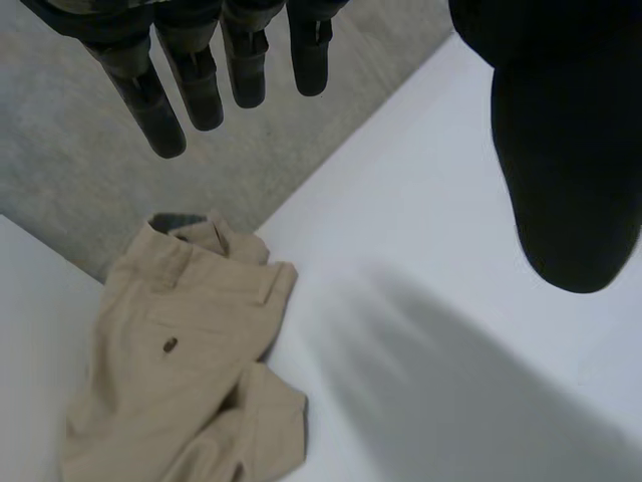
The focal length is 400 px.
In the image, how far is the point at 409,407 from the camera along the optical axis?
0.737 ft

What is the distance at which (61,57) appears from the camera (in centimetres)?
52.5

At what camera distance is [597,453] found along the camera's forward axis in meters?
0.152

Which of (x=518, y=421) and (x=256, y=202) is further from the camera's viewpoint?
(x=256, y=202)

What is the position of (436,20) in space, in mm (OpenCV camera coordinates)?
(195, -380, 663)

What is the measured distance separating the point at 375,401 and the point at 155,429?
0.578ft

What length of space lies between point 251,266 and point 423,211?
0.198 m

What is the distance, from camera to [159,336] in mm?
394

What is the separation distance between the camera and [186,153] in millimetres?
607

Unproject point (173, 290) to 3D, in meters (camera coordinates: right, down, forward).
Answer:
(-0.167, 0.052, 0.442)

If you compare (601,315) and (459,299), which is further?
(459,299)

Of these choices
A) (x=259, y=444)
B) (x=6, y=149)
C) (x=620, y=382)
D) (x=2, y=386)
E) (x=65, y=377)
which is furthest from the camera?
(x=6, y=149)

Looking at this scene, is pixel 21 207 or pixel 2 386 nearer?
pixel 2 386

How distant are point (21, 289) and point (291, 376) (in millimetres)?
360

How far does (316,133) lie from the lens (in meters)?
0.658

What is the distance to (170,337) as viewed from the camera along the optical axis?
0.388 meters

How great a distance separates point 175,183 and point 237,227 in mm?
121

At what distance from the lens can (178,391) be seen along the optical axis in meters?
0.327

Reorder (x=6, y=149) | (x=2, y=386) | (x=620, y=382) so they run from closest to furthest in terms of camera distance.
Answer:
(x=620, y=382), (x=2, y=386), (x=6, y=149)

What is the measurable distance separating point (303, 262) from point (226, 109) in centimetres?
30.5

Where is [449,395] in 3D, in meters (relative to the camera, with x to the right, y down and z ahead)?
(0.070, 0.082, 0.213)

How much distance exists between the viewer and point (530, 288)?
223mm

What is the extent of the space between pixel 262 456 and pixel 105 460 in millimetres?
136
